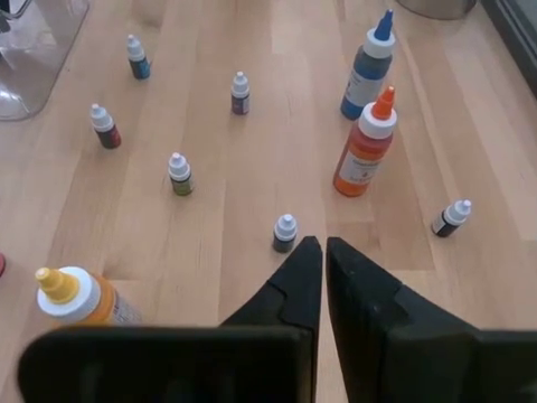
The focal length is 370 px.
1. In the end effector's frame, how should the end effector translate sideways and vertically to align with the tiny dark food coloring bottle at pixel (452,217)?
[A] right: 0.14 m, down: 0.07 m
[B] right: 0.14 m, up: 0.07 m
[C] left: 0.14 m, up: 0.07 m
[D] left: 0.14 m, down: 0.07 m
[A]
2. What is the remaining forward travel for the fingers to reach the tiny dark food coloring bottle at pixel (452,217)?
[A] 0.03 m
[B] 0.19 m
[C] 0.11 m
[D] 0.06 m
[B]
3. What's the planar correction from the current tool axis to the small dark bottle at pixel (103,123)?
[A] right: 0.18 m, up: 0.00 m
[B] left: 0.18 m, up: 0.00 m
[B]
